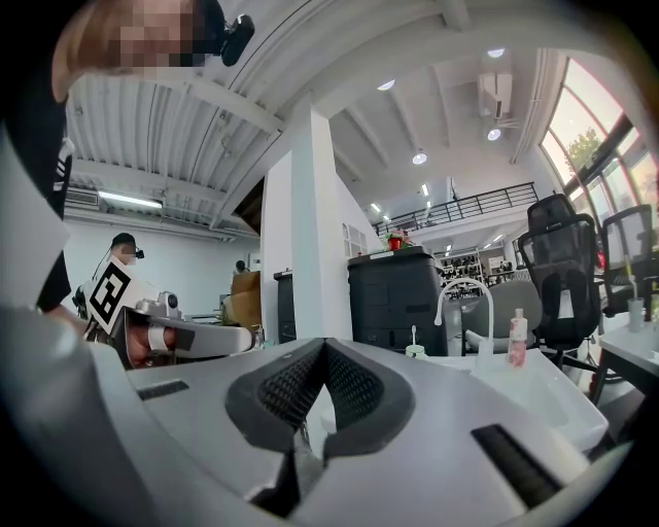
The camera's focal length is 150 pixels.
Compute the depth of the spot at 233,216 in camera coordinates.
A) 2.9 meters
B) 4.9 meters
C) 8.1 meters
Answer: A) 2.9 meters
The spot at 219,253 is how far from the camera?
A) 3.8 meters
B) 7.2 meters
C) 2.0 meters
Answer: A) 3.8 meters
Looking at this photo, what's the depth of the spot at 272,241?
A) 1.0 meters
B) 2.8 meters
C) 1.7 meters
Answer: C) 1.7 meters
